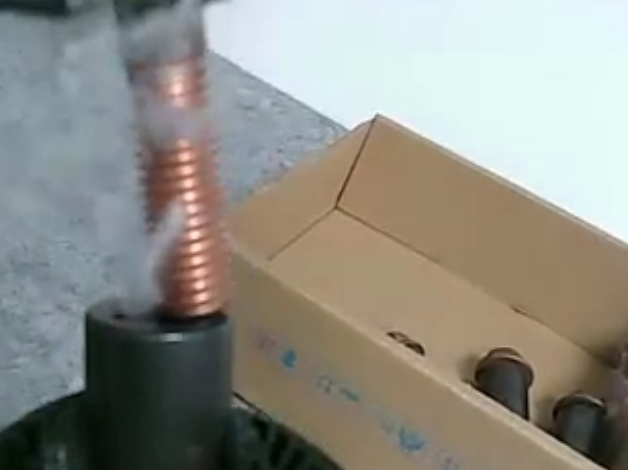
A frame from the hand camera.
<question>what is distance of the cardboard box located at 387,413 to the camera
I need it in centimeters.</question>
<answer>Approximately 28.2 cm.</answer>
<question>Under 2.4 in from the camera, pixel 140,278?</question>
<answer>no</answer>
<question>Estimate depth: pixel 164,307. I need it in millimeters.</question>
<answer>About 112 mm from the camera.</answer>
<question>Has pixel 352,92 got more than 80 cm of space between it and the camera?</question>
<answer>no</answer>
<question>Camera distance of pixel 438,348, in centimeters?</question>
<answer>I'd estimate 37.0 cm.</answer>
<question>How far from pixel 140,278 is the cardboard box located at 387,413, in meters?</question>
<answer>Roughly 0.182 m in a straight line.</answer>
